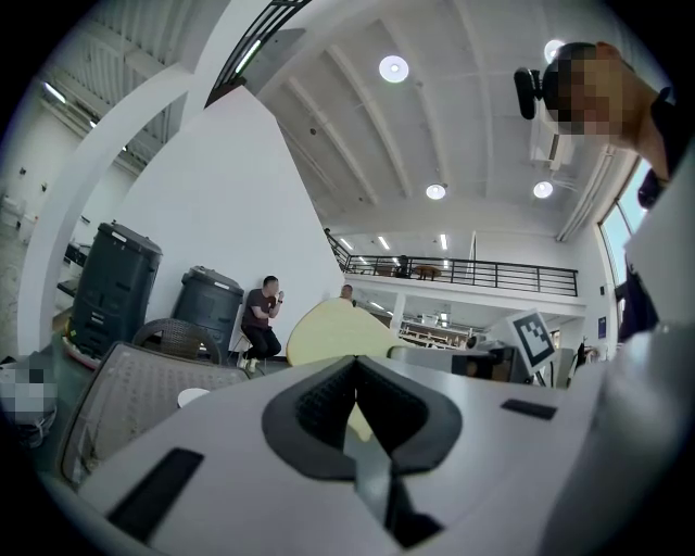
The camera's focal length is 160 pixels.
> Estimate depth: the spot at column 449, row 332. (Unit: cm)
423
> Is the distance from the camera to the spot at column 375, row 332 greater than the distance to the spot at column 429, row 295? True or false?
False.
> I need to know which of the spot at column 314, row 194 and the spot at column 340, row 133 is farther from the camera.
spot at column 314, row 194
